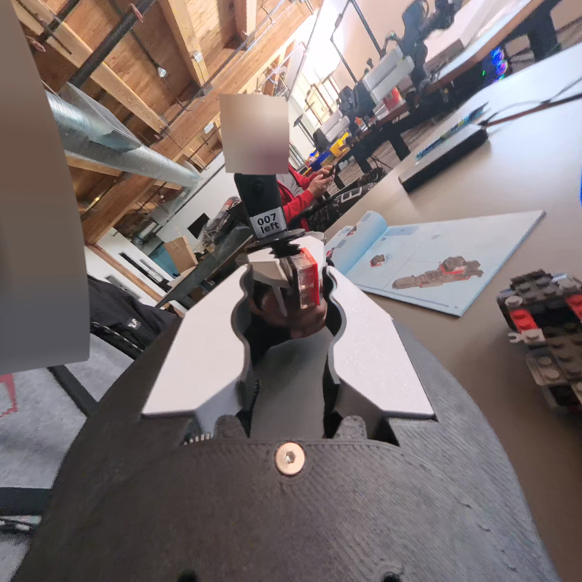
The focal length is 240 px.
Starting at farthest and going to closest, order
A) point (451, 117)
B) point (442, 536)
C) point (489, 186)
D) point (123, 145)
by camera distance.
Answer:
point (123, 145) → point (451, 117) → point (489, 186) → point (442, 536)

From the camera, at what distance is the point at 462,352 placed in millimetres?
180

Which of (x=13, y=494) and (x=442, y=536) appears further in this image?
(x=13, y=494)

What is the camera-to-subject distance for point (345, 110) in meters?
1.591

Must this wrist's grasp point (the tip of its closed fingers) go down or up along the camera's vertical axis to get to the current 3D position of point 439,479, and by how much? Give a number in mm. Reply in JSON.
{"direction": "down", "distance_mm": 52}

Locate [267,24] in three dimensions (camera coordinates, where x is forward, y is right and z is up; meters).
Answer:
(4.647, -0.453, 5.079)

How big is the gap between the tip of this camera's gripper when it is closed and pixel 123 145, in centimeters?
382.5

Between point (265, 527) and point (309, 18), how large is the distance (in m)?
7.274

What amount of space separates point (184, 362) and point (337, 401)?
4.8 cm

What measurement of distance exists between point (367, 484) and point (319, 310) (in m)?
0.225

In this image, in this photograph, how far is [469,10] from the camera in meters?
1.104

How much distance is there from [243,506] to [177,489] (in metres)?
0.013

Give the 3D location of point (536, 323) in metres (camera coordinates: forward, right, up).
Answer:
(0.142, 0.143, -0.019)

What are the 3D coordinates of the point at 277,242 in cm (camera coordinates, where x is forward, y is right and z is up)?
(26.1, -1.5, 5.2)

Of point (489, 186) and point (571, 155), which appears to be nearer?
point (571, 155)

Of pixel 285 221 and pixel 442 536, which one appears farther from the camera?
pixel 285 221

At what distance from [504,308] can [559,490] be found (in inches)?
3.73

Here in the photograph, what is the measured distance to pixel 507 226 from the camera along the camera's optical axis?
0.753 feet

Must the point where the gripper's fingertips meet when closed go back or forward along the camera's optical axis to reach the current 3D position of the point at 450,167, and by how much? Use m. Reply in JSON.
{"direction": "forward", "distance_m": 0.241}

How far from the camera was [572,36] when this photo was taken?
2432mm

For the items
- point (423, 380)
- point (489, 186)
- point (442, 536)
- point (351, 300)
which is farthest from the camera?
point (489, 186)

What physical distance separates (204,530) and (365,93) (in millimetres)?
1385

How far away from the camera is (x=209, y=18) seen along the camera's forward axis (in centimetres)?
384.6

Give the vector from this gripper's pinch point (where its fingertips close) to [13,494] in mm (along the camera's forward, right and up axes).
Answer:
(14, -188, -154)

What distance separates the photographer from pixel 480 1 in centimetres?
104.1

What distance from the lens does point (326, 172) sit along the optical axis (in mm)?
1331

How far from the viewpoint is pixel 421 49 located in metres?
0.981
